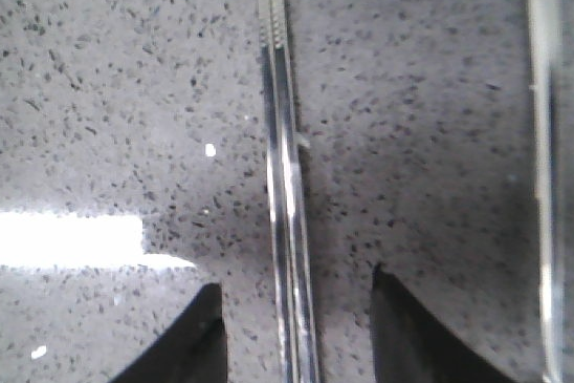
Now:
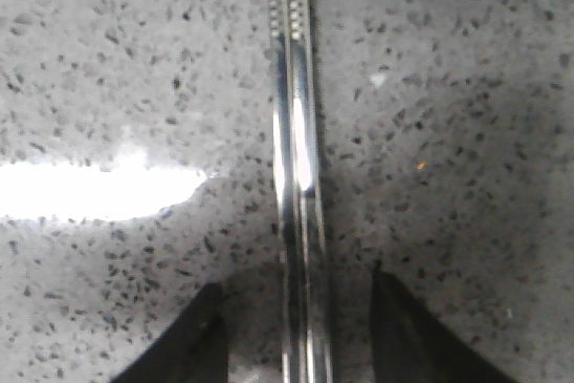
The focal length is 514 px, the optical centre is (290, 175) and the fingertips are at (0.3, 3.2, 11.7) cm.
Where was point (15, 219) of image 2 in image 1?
[71, 185]
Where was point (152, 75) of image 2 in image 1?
[176, 76]
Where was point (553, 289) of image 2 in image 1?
[475, 231]
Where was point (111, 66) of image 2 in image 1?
[146, 70]
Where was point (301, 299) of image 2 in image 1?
[287, 248]
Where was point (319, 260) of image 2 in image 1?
[300, 215]
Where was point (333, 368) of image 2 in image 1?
[313, 299]
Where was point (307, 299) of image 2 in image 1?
[292, 248]
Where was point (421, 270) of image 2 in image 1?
[375, 218]
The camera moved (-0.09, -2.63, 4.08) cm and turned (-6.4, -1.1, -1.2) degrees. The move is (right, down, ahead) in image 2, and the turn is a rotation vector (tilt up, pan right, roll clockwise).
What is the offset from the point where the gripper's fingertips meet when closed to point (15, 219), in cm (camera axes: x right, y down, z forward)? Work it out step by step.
In image 1: (71, 185)
Lens distortion: small
Corrected for the turn = (71, 185) rotated by (6.4, 1.1, 1.2) degrees = (82, 123)
Shift in y = 123 − 219 = -96 px
Pixels from centre = 123 − 175 = -52 px
Depth = (focal length × move down − pixels from centre × move ahead) ÷ shift = (514 × (-2.63) − (-52) × 4.08) ÷ (-96) = (-1351.82 − (-212.16)) ÷ (-96) = -1139.66 ÷ (-96) = 11.9 cm
Right of the camera = (x − centre x) × depth ÷ focal length = (15 − 290) × 11.9 ÷ 514 = -6.4 cm
Down from the camera = (y − centre y) × depth ÷ focal length = (219 − 175) × 11.9 ÷ 514 = 1.0 cm
Offset = (right, down, depth) − fingertips = (-6.4, 1.0, 11.9) − (0.3, 3.2, 11.7) = (-6.7, -2.2, 0.2) cm
Between the fingers? no
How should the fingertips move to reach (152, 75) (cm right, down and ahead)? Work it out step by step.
In image 1: (176, 76)
Lens distortion: small
Corrected for the turn = (176, 76) rotated by (6.4, 1.1, 1.2) degrees = (186, 13)
Shift in y = 13 − 75 = -62 px
Pixels from centre = 13 − 175 = -162 px
Depth = (focal length × move down − pixels from centre × move ahead) ÷ shift = (514 × (-2.63) − (-162) × 4.08) ÷ (-62) = (-1351.82 − (-660.96)) ÷ (-62) = -690.86 ÷ (-62) = 11.1 cm
Right of the camera = (x − centre x) × depth ÷ focal length = (152 − 290) × 11.1 ÷ 514 = -3.0 cm
Down from the camera = (y − centre y) × depth ÷ focal length = (75 − 175) × 11.1 ÷ 514 = -2.2 cm
Offset = (right, down, depth) − fingertips = (-3.0, -2.2, 11.1) − (0.3, 3.2, 11.7) = (-3.3, -5.4, -0.6) cm
Between the fingers? no
